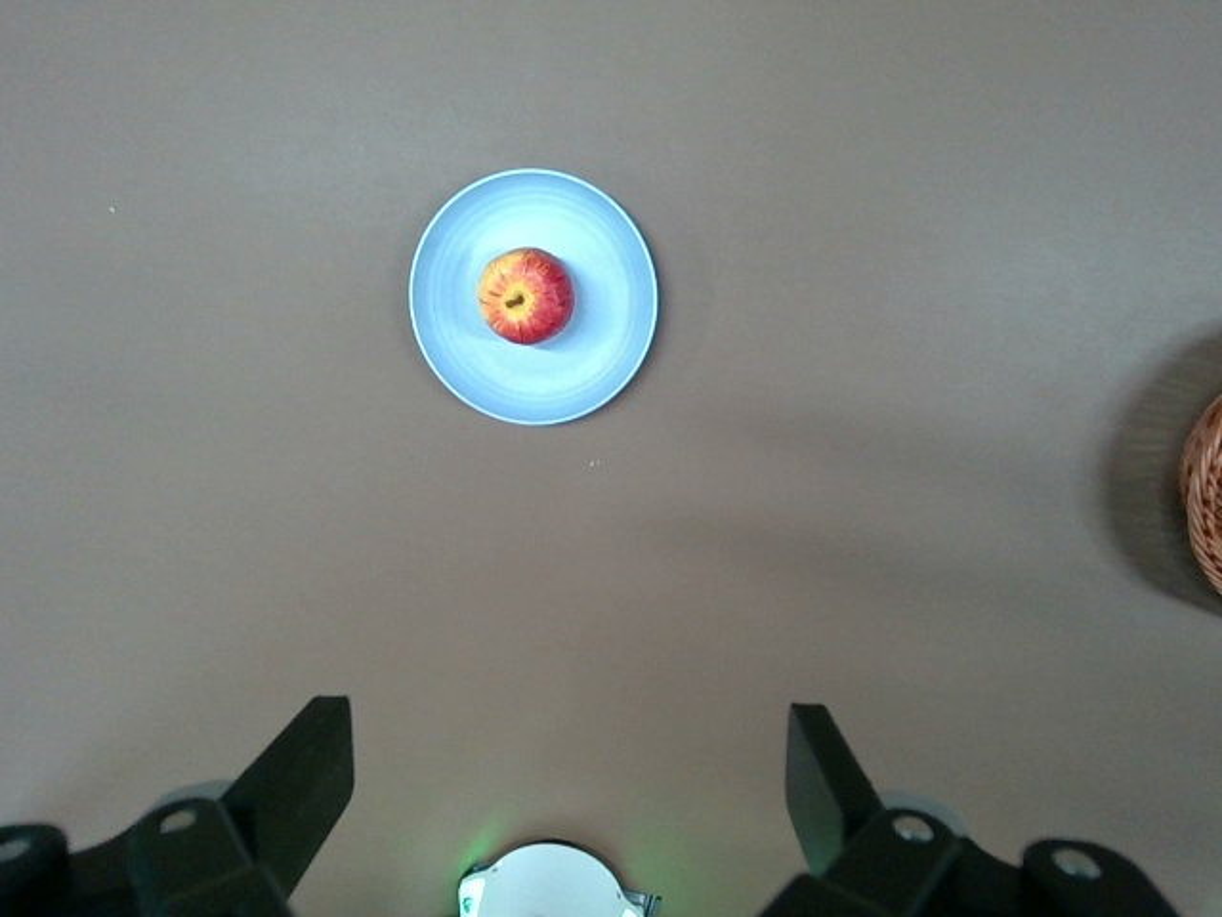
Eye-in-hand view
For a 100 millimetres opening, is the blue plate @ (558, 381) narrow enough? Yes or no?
no

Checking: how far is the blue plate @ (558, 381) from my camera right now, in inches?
24.4 inches from the camera.

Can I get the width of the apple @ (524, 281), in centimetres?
roughly 7.2 centimetres

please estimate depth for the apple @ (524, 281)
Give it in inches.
Around 21.8 inches.

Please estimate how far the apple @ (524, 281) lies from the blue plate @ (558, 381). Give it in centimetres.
Best guess: 9.6 centimetres.

